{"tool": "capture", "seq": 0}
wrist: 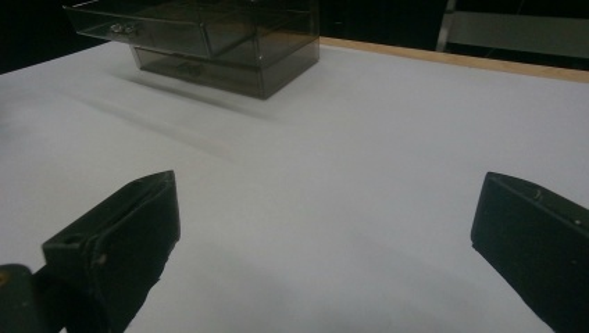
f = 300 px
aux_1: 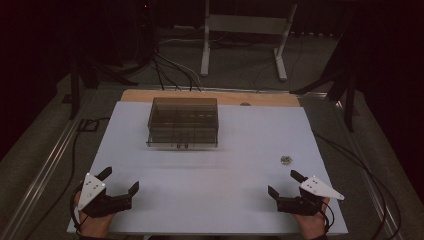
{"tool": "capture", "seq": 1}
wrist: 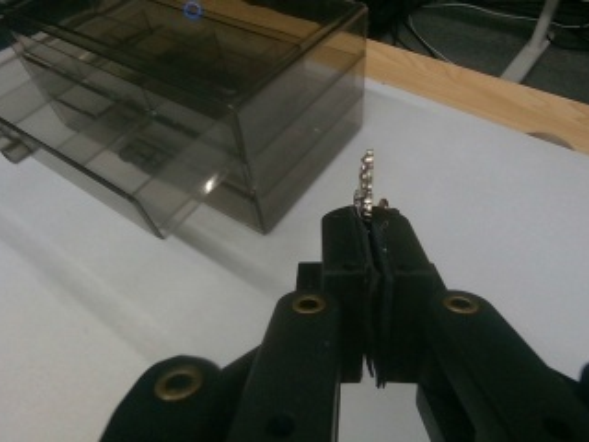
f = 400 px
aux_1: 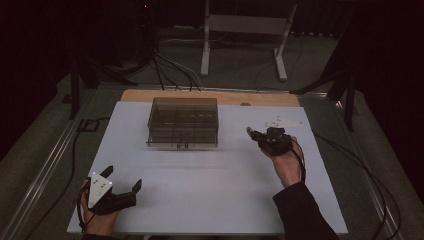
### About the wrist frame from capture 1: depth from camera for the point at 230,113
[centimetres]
19.6

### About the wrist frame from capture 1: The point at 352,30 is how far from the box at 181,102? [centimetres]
11.7

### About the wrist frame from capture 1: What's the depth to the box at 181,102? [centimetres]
22.6

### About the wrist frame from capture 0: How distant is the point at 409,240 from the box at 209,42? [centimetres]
22.1

